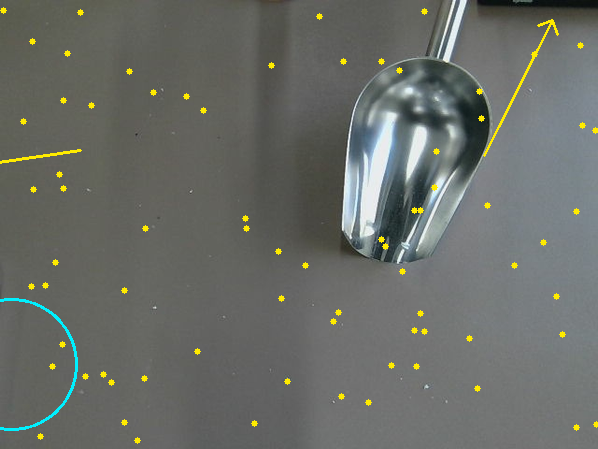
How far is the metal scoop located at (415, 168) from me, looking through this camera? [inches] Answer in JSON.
{"estimate_in": 12.5}
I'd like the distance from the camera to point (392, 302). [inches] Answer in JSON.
{"estimate_in": 12.9}
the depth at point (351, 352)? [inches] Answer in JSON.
{"estimate_in": 12.8}
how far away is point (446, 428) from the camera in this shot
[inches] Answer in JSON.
{"estimate_in": 12.4}
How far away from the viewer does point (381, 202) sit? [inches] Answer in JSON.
{"estimate_in": 12.6}
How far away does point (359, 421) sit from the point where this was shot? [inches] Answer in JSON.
{"estimate_in": 12.6}
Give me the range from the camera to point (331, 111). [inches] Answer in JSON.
{"estimate_in": 13.8}
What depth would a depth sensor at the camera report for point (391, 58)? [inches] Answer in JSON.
{"estimate_in": 14.0}
